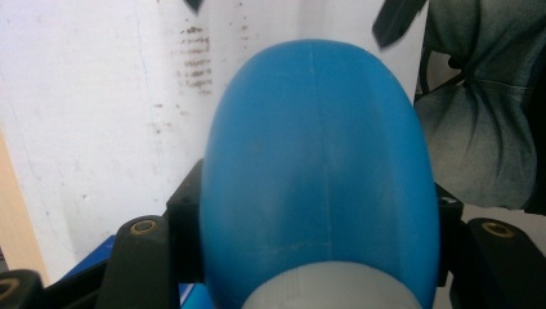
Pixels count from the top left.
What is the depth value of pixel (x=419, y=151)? roughly 2.8 inches
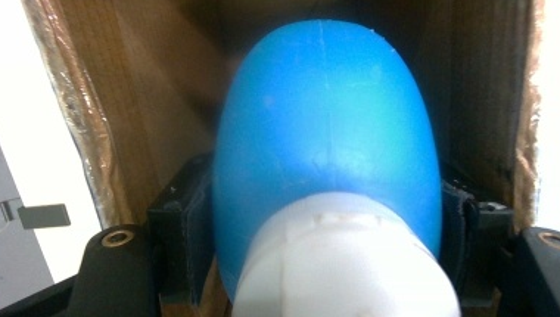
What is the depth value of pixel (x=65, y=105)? roughly 2.7 inches
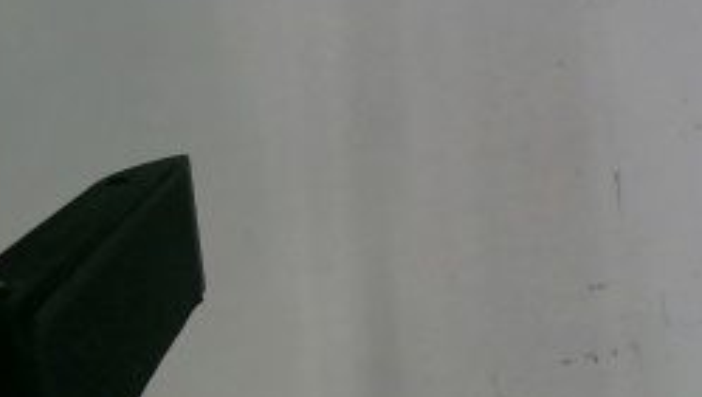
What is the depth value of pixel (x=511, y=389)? roughly 9.4 inches
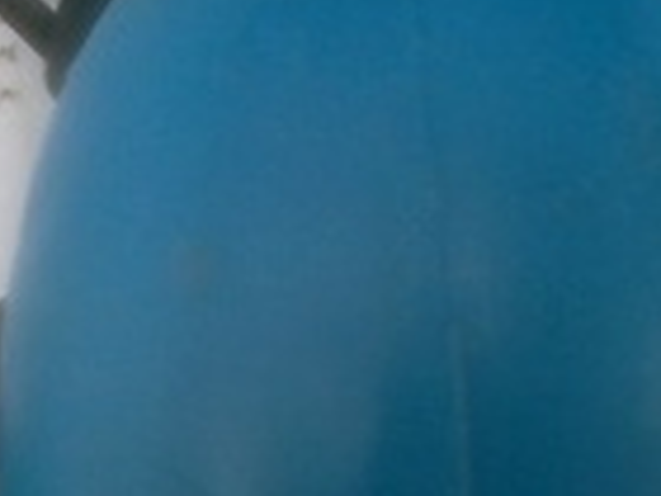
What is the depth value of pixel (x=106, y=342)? roughly 2.7 inches
